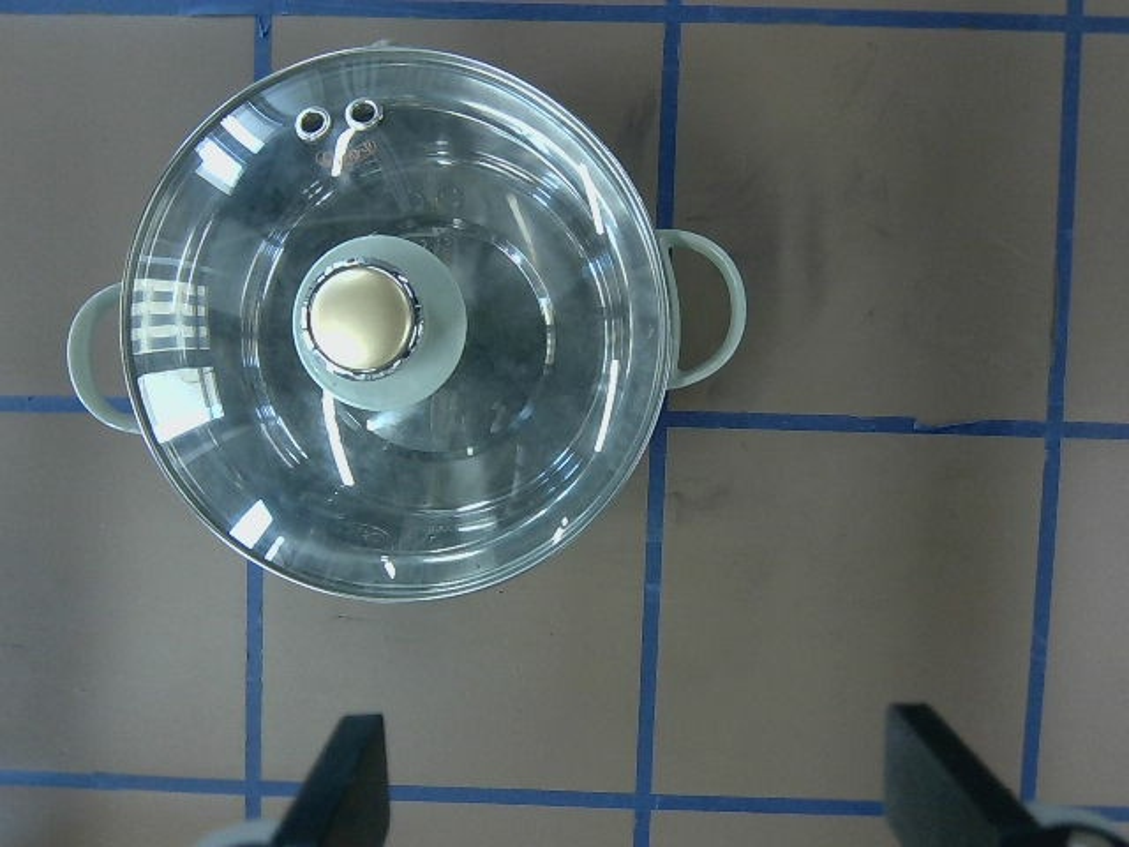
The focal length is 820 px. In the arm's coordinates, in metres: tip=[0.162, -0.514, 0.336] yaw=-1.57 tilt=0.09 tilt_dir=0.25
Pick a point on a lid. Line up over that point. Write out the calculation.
Lid: at (397, 316)
Going straight down, the gripper lands at: (603, 515)
Error right in the picture ≈ -0.077 m
Error up in the picture ≈ 0.097 m
Picture right, in the arm's axes = (cos(yaw), sin(yaw)) = (cos(-1.57), sin(-1.57)) = (0.001, -1.000)
Picture up, in the arm's axes = (-sin(yaw), cos(yaw)) = (1.000, 0.001)
Move = error right × picture right + error up × picture up = -0.077 × (0.001, -1.000) + 0.097 × (1.000, 0.001) = (0.097, 0.077) m
New position = tip + move = (0.162, -0.514) + (0.097, 0.077) = (0.259, -0.437) m
Length of the move = √(0.097² + 0.077²) = 0.124 m
Lined up to begin with (within 0.02 m)? 0.124 ≥ 0.02, so no
